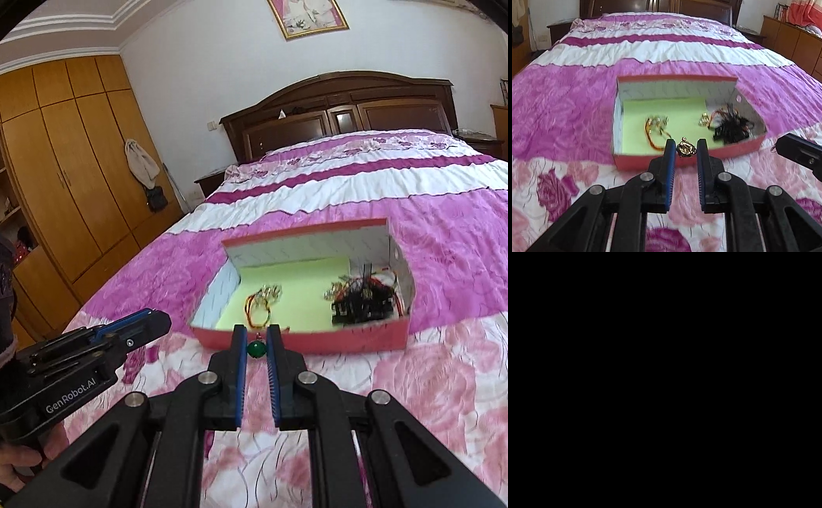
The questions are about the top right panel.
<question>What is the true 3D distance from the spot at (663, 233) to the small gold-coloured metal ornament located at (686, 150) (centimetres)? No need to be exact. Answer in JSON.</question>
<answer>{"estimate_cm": 14}</answer>
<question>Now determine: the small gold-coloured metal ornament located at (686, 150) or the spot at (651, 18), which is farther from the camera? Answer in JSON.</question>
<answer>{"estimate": "spot at (651, 18)"}</answer>
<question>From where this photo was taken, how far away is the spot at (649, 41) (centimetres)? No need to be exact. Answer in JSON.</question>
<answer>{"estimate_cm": 76}</answer>
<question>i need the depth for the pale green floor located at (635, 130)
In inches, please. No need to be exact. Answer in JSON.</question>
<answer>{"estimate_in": 13}</answer>
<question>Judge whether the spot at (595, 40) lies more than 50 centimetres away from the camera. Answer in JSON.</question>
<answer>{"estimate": true}</answer>
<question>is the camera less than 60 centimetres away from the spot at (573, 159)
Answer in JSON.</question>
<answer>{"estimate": true}</answer>
